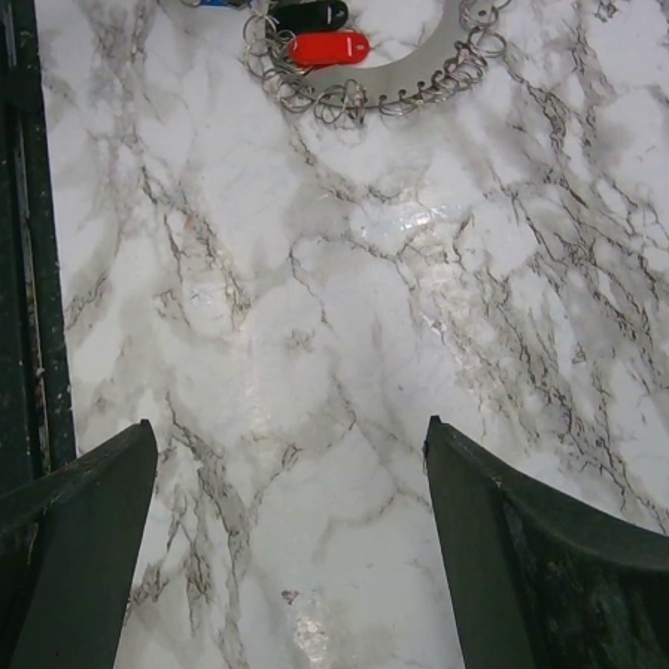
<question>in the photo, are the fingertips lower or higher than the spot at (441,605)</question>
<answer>Higher</answer>
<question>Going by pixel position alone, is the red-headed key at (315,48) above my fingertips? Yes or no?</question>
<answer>Yes</answer>
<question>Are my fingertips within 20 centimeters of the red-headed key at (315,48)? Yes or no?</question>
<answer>No</answer>
